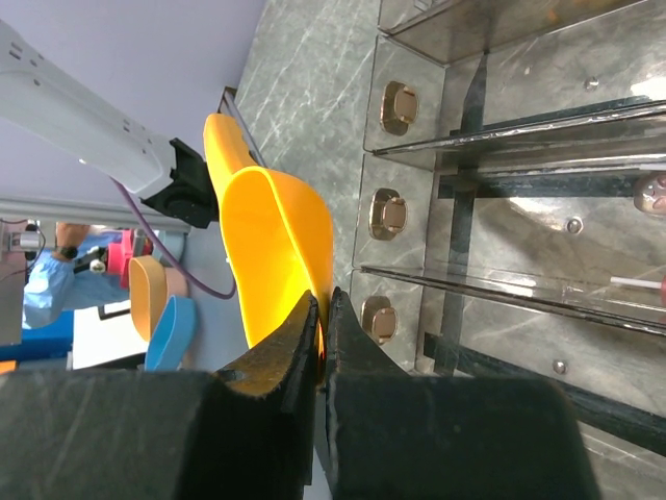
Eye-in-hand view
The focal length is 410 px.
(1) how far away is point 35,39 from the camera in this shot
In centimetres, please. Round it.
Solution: 59 cm
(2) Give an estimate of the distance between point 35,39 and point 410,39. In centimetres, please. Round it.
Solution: 61 cm
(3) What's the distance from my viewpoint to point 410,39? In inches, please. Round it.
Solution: 11 in
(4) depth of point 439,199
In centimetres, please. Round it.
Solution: 31 cm
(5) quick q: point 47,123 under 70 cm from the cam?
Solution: yes
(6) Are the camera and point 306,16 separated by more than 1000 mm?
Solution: no
